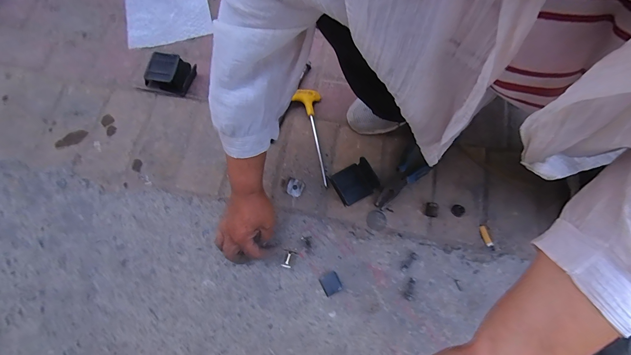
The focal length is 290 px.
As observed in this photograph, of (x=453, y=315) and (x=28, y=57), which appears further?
(x=28, y=57)

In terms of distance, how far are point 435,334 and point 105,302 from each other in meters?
0.58

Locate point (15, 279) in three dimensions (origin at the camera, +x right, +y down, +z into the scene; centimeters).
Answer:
(-54.2, 18.3, 52.7)

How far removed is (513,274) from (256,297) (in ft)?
1.50

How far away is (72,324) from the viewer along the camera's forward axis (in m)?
0.51

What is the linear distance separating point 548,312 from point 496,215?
1.182ft

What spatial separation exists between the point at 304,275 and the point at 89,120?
0.56 m

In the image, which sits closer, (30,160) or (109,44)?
(30,160)

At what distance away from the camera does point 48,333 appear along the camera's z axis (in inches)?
19.76

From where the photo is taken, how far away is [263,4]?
0.26 meters

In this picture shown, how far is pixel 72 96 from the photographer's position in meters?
0.64

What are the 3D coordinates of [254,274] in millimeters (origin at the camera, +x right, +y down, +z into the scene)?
(-111, 175, 528)

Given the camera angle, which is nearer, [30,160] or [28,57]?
[30,160]

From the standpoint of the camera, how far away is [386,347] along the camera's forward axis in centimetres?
49.7

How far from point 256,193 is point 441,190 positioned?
36.5 centimetres

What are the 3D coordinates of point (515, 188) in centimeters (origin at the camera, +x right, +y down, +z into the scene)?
(39.5, 2.1, 57.7)

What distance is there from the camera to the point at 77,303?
518 millimetres

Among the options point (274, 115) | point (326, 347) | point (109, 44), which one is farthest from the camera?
point (109, 44)

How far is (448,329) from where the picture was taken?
1.627ft

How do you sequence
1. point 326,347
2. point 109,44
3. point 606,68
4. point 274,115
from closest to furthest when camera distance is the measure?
point 606,68 → point 274,115 → point 326,347 → point 109,44

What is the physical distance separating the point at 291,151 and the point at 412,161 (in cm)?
24.7

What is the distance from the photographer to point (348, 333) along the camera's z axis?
1.649 feet

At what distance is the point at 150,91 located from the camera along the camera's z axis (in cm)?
64.2
